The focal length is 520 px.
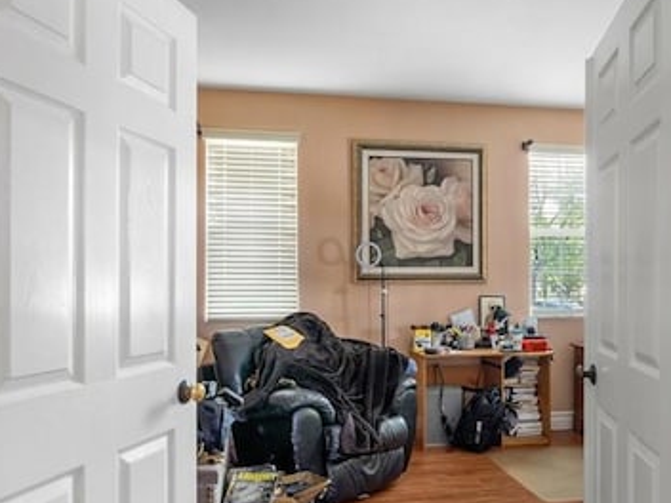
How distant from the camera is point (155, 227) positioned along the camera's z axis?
4.46ft

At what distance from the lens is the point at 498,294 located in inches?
162

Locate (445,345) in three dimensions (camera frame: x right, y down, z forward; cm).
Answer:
(83, 72, 383)

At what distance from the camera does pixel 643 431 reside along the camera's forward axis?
1.23 m

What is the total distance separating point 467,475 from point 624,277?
2.15 m

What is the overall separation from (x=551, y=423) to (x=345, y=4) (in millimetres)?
3371

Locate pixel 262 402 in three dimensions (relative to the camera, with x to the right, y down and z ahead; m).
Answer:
(-0.38, 0.80, 2.69)

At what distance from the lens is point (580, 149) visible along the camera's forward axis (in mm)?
4238

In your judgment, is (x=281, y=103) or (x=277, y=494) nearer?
(x=277, y=494)

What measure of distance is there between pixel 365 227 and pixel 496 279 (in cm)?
115

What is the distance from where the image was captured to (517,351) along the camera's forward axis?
3.71 metres

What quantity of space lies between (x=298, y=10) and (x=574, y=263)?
2945 mm

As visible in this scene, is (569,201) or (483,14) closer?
(483,14)

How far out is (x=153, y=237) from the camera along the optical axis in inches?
53.2

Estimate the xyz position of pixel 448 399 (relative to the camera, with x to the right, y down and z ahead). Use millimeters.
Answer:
(861, 1122, 3823)

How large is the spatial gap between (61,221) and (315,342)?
246 centimetres

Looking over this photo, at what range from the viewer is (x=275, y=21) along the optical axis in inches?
114

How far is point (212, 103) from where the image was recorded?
3949mm

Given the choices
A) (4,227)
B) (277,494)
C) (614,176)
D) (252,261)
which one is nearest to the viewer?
(4,227)

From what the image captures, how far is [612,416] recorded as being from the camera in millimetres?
1443

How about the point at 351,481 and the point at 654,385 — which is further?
the point at 351,481

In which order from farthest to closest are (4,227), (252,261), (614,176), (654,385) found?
(252,261) → (614,176) → (654,385) → (4,227)

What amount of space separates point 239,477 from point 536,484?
5.75 feet
